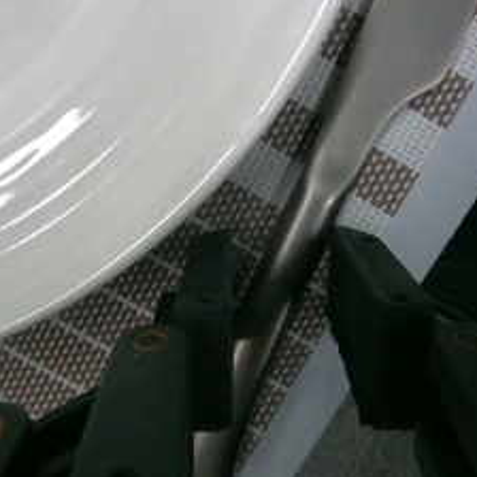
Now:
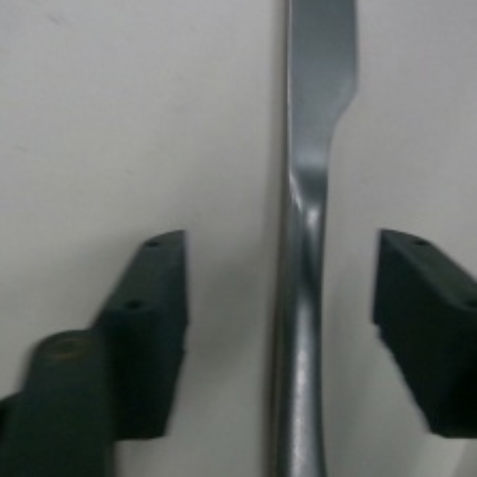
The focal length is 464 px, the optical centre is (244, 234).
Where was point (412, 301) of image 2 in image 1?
on the gripper
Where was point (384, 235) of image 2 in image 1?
on the gripper
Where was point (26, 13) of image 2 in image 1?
out of view
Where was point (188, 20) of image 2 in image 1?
out of view
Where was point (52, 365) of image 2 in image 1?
on the gripper
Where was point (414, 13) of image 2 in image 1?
out of view
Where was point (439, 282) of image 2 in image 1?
on the gripper
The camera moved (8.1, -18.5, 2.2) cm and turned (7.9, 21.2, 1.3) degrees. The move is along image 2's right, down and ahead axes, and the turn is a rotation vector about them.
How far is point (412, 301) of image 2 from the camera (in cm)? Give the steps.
In image 1: it moves with the camera, so can't triangulate
Depth by eye ≈ 8.4 cm
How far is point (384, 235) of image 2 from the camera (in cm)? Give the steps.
In image 1: it moves with the camera, so can't triangulate
Depth by eye ≈ 9.5 cm
